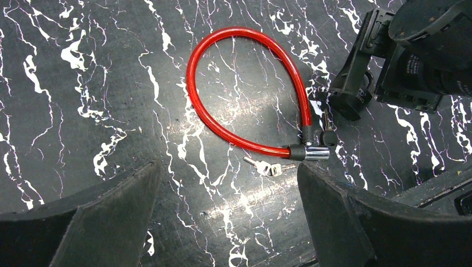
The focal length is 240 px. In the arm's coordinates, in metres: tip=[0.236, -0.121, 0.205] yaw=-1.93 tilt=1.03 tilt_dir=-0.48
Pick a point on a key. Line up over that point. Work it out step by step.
Key: at (262, 166)
Going straight down, the gripper lands at: (202, 167)
Offset right in the image: about 0.087 m
Offset up in the image: about 0.002 m
Image right, in the arm's axes = (cos(yaw), sin(yaw)) = (cos(-1.93), sin(-1.93)) = (-0.352, -0.936)
Image up, in the arm's axes = (-sin(yaw), cos(yaw)) = (0.936, -0.352)
Move = offset right * image right + offset up * image up = 0.087 * (-0.352, -0.936) + 0.002 * (0.936, -0.352) = (-0.029, -0.082) m
New position = tip + move = (0.236, -0.121) + (-0.029, -0.082) = (0.207, -0.203) m
Length of the move = sqrt((-0.029)^2 + (-0.082)^2) = 0.087 m
Lined up to begin with (within 0.02 m)? 0.087 >= 0.02, so no
